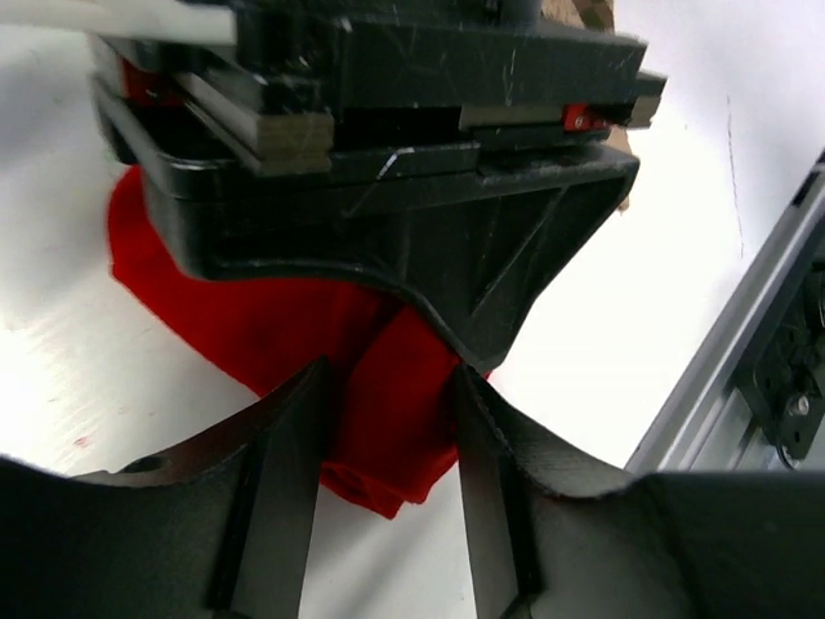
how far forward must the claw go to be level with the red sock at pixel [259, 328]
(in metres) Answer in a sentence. The red sock at pixel [259, 328] lies ahead of the gripper tips, along the gripper axis, by 0.010 m.
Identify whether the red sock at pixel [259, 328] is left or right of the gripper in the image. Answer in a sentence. In the photo, the red sock at pixel [259, 328] is found to the left of the gripper.
